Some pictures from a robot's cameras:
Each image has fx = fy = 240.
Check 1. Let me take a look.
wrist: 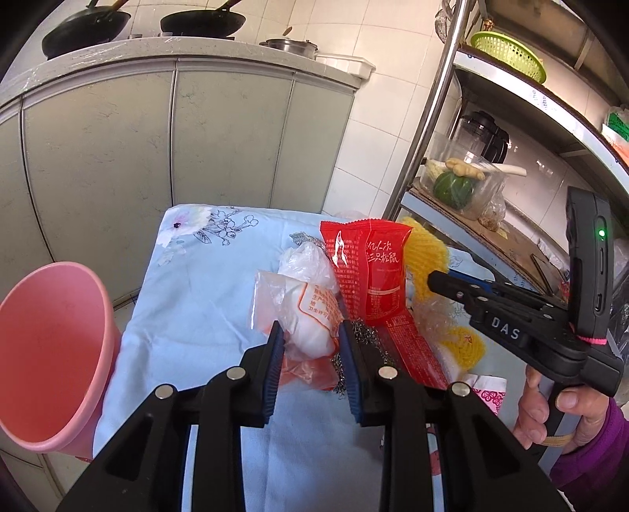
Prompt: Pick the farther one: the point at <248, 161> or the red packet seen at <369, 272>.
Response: the point at <248, 161>

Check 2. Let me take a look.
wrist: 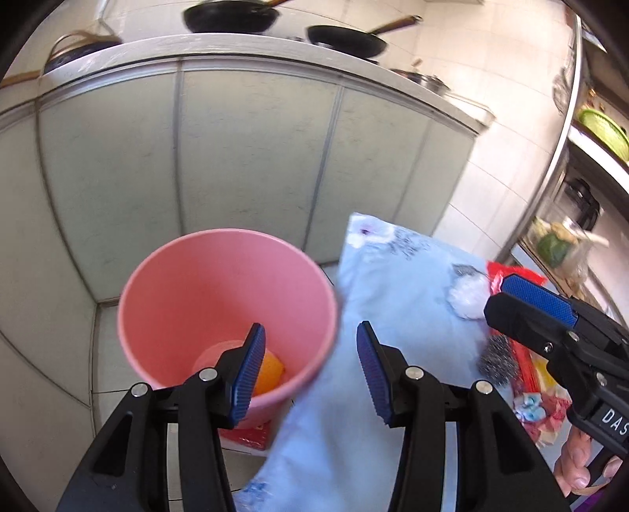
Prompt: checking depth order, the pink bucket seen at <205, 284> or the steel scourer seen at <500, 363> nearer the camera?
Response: the steel scourer

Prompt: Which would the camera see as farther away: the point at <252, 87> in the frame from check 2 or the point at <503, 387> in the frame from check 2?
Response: the point at <252, 87> in the frame from check 2

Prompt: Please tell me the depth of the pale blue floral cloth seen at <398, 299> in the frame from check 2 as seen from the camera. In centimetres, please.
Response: 28.2 centimetres

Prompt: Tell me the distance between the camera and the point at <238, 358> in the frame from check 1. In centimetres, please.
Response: 18.7 centimetres

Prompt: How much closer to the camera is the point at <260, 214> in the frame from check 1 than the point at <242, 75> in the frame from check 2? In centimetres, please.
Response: 7.3 centimetres

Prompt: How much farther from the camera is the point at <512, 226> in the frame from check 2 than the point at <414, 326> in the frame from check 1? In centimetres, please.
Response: 56.1 centimetres

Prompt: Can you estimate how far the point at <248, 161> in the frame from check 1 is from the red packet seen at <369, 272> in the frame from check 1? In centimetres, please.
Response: 68.2 centimetres

